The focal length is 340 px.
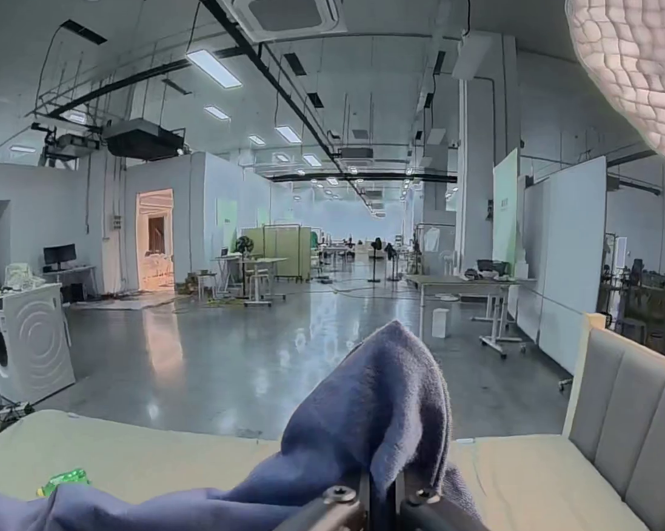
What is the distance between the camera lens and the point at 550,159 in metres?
5.878

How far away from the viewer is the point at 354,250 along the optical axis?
701.8 cm

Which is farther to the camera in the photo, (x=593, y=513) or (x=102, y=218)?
(x=102, y=218)

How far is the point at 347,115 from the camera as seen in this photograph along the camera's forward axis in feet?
25.445

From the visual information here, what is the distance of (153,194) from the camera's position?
22.845ft

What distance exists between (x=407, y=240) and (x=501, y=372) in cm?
472.6

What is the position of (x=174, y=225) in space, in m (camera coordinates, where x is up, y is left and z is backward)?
(0.936, 3.365, -6.935)

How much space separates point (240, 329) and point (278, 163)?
4.835m

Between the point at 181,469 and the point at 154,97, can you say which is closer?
the point at 181,469

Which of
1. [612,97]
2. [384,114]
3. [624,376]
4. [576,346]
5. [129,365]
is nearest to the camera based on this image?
[624,376]

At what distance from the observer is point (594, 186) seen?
203.1cm

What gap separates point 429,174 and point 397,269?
2115 millimetres

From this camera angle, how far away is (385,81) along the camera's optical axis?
6.595m

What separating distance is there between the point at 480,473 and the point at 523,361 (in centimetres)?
249.1

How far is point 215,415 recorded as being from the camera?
203.6 cm

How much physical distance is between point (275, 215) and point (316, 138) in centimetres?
192.9

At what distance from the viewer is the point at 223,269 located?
646.3cm

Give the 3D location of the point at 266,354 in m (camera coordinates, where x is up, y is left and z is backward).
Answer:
(-0.856, 0.666, -3.290)

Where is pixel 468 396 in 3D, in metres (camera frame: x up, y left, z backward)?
(-0.890, -0.929, -2.116)

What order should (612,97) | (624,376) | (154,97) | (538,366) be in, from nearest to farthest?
(624,376)
(612,97)
(538,366)
(154,97)

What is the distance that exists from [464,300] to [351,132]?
4.894 m

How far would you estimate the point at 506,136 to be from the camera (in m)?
5.192

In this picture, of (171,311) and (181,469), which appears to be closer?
(181,469)
